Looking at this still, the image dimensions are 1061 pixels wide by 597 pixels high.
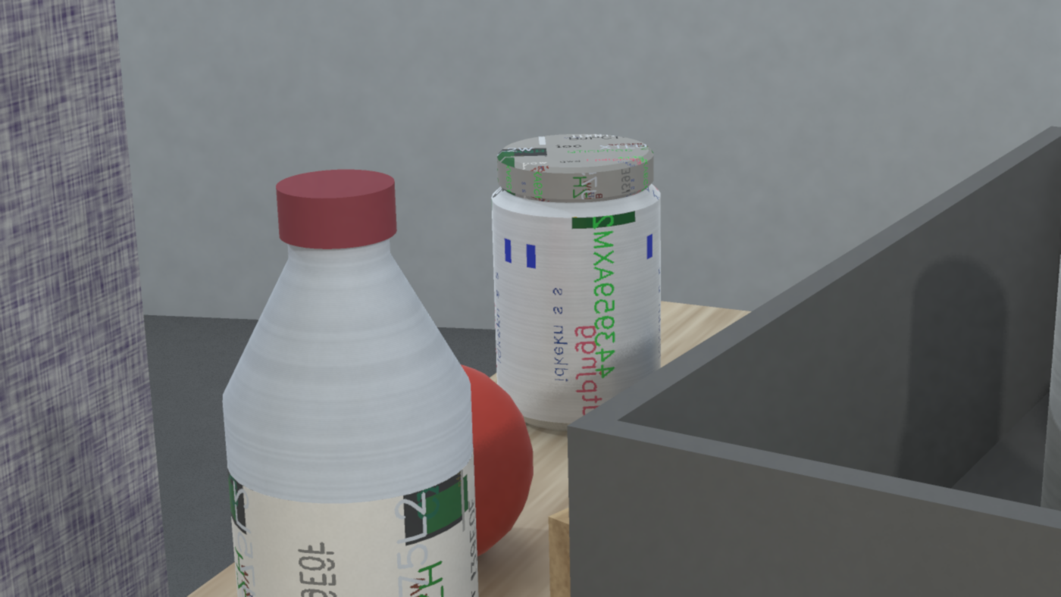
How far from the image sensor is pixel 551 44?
115.95 inches

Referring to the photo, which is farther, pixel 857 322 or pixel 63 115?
pixel 63 115

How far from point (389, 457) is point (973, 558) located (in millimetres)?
143

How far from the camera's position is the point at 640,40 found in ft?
9.563

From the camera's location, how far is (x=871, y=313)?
0.625 metres

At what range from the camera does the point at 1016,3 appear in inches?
109.64

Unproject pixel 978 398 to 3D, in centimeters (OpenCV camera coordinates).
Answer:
(17.8, 4.0, 73.8)

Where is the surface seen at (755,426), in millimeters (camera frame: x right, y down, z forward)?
(67, 39, 558)

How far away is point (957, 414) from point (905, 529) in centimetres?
29.5

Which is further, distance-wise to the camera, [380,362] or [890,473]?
[890,473]

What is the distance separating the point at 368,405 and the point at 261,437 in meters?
0.029

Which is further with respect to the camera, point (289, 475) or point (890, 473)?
point (890, 473)

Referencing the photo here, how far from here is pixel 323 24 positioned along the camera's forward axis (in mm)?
3010

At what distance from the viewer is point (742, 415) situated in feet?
1.799

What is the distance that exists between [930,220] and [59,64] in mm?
566

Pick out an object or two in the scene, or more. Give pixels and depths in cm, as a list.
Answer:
- jar (575,273): 77.1 cm

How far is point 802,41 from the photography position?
9.401 ft

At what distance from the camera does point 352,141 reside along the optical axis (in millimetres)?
3061
